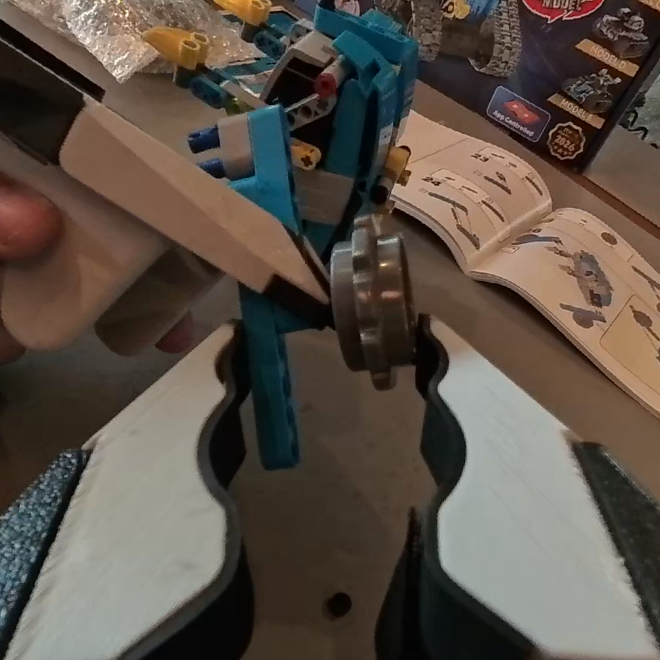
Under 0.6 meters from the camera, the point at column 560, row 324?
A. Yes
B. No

A

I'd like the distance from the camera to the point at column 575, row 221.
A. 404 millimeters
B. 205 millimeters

A

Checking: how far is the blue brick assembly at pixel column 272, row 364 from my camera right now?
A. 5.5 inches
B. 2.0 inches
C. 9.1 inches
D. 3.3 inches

A

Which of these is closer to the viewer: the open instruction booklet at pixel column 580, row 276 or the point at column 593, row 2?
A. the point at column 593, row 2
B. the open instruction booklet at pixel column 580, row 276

B

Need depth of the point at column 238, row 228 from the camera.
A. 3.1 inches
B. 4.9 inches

B

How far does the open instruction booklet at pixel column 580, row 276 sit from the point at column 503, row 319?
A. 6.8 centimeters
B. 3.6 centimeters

A

